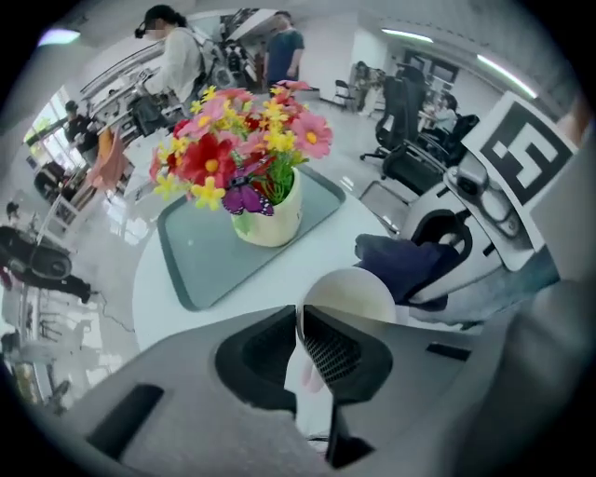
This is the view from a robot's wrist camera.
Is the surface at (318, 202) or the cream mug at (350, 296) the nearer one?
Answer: The cream mug at (350, 296), it seems.
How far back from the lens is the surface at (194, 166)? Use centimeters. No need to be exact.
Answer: 6 centimeters from the camera.
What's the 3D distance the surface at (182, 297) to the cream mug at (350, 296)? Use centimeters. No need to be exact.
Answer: approx 22 centimeters
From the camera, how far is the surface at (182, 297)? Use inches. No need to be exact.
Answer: Close to 6 inches.
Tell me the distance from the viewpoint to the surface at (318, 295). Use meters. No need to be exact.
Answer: It's 0.12 meters away.
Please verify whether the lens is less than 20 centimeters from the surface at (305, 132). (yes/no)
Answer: yes
